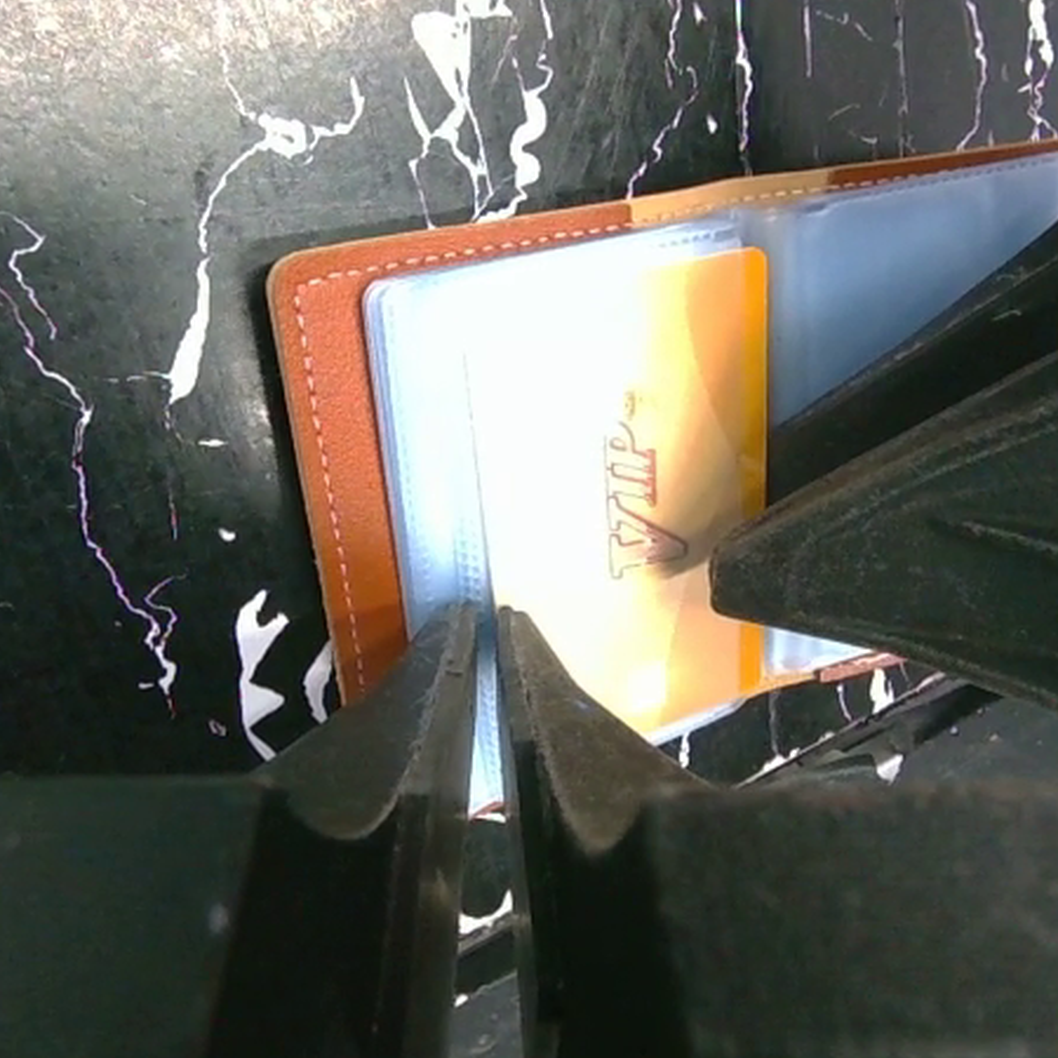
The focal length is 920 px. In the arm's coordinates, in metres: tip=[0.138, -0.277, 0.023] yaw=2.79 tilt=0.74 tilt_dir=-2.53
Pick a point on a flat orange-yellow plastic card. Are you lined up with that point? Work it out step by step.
Flat orange-yellow plastic card: at (664, 511)
Spot straight below the gripper: (481, 630)
Error right in the picture ≈ 0.033 m
Error up in the picture ≈ 0.016 m
Picture right, in the arm's axes = (cos(yaw), sin(yaw)) = (cos(2.79), sin(2.79)) = (-0.939, 0.344)
Picture up, in the arm's axes = (-sin(yaw), cos(yaw)) = (-0.344, -0.939)
Move = error right · picture right + error up · picture up = 0.033 · (-0.939, 0.344) + 0.016 · (-0.344, -0.939) = (-0.036, -0.004) m
Target = tip + move = (0.138, -0.277) + (-0.036, -0.004) = (0.102, -0.281) m
Length of the move = √((-0.036)² + (-0.004)²) = 0.036 m
Lined up (within 0.02 m)? 0.036 ≥ 0.02, so no
